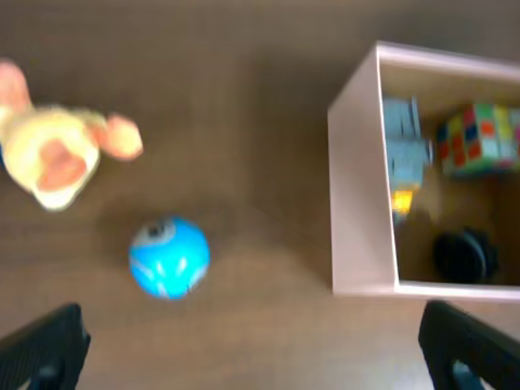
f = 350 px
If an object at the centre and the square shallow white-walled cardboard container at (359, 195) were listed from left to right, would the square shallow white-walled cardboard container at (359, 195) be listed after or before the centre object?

after

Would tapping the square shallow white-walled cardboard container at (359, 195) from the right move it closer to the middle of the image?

yes

